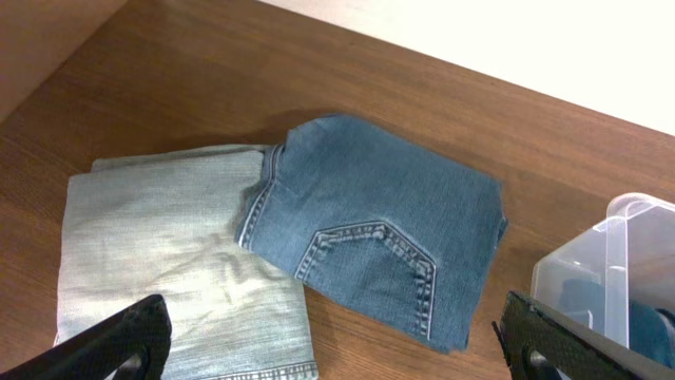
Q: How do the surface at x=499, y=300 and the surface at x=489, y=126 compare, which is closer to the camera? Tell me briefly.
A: Looks like the surface at x=499, y=300.
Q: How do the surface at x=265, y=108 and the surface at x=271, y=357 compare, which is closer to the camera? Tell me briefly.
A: Looks like the surface at x=271, y=357.
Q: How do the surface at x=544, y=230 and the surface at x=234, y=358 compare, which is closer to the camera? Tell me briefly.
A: Looks like the surface at x=234, y=358.
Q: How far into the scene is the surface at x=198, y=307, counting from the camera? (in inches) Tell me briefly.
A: Depth: 12.2 inches.
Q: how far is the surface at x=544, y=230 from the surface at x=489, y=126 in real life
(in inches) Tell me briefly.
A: Close to 6.2 inches.
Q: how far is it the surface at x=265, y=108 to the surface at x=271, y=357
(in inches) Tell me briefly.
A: About 12.0 inches apart.
